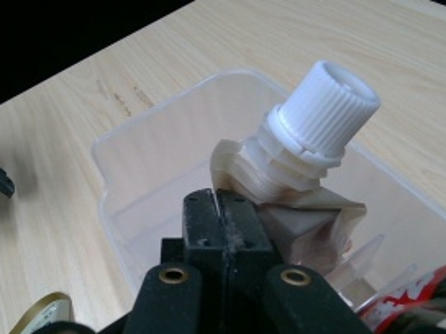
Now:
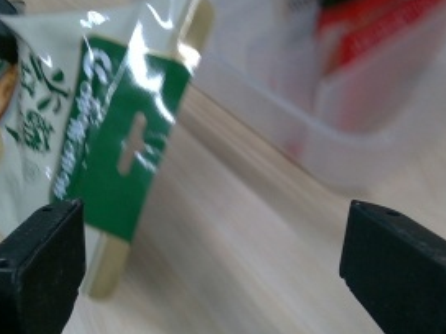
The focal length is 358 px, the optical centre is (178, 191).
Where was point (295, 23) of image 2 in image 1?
hidden
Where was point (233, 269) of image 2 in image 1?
out of view
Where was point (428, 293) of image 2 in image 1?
on the gripper
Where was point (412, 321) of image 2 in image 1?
on the gripper
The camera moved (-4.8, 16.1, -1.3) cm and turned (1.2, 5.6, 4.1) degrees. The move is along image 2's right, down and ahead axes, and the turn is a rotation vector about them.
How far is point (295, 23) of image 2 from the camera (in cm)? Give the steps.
Match in image 1: hidden, so can't triangulate
Depth ≈ 18.7 cm
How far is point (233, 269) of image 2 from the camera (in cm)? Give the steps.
Match in image 1: out of view, so can't triangulate
Depth ≈ 18.3 cm
